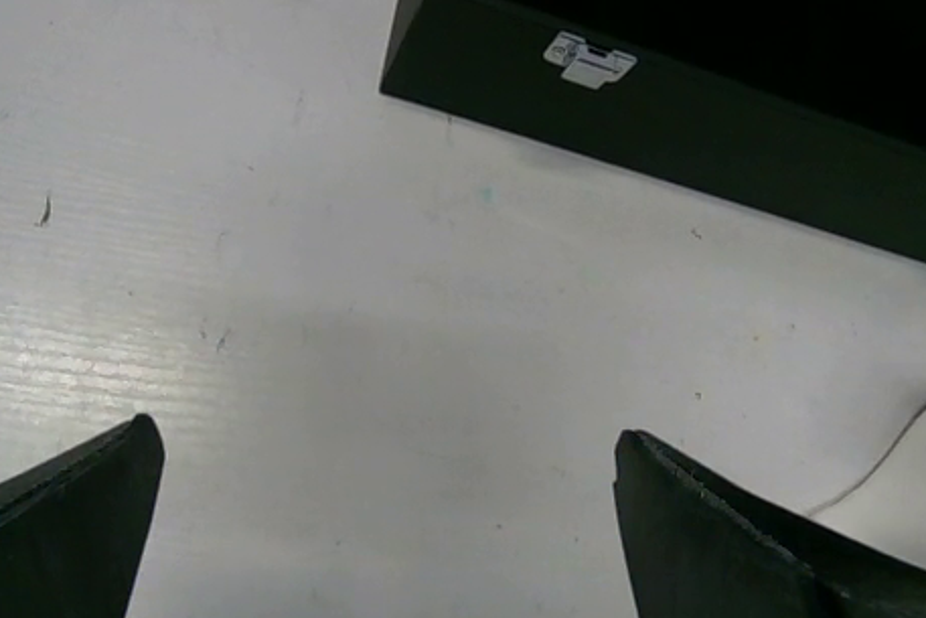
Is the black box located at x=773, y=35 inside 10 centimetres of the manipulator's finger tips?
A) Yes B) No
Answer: B
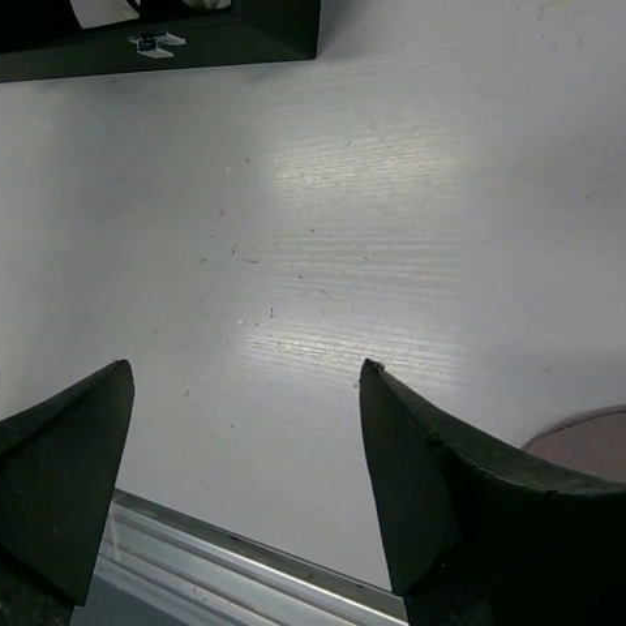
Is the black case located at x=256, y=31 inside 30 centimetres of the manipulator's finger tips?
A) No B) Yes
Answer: B
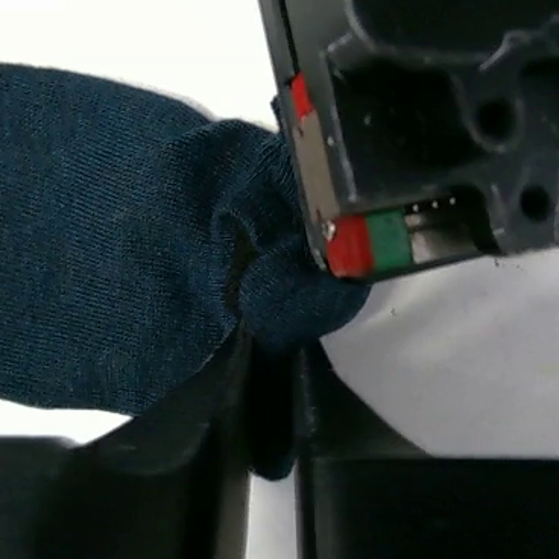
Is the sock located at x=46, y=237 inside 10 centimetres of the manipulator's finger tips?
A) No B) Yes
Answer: B
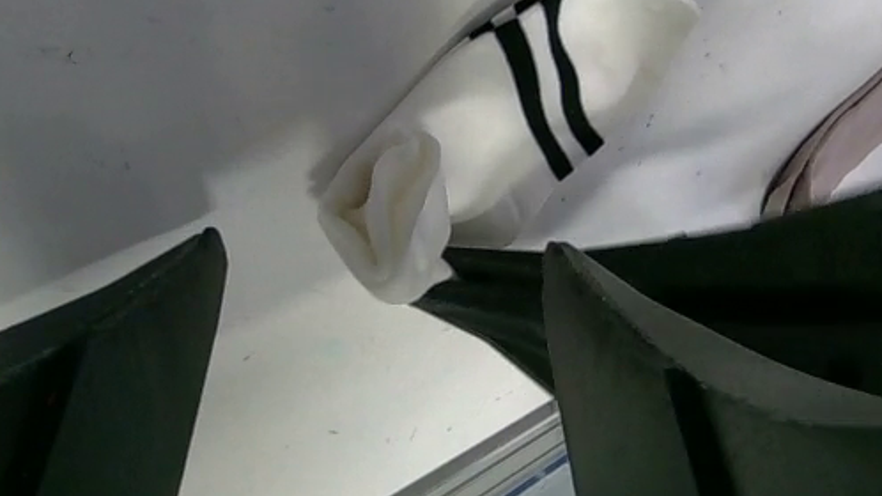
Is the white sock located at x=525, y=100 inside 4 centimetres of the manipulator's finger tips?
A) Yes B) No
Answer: B
